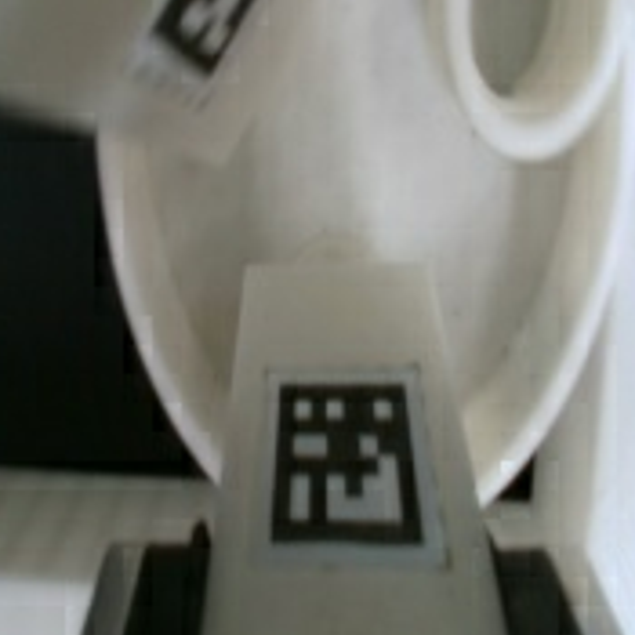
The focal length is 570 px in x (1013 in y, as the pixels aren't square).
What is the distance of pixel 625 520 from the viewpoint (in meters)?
0.122

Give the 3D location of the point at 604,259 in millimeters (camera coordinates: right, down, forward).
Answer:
(56, -6, 113)

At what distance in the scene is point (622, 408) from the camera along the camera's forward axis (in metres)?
0.118

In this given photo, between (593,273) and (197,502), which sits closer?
(593,273)

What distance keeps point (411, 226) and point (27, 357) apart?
0.327 ft

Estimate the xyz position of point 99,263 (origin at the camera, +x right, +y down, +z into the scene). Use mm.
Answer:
(-55, -8, 144)

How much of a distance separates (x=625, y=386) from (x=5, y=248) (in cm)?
14.4

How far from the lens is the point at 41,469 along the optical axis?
0.500ft

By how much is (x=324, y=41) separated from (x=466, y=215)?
39 mm

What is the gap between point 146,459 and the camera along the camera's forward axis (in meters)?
0.152

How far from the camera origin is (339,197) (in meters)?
0.130

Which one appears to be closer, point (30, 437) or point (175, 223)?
point (175, 223)

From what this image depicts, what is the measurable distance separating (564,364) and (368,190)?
0.045m

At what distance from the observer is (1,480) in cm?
15.0

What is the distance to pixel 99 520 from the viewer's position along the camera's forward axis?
141mm

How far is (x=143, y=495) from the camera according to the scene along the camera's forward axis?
0.484ft

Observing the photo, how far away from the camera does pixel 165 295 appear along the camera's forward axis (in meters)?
0.127

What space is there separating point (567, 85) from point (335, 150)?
0.048 m

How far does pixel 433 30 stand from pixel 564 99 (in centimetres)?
2.8

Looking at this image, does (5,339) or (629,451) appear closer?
(629,451)

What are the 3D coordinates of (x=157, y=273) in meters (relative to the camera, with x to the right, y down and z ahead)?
(-0.035, -0.005, 0.126)
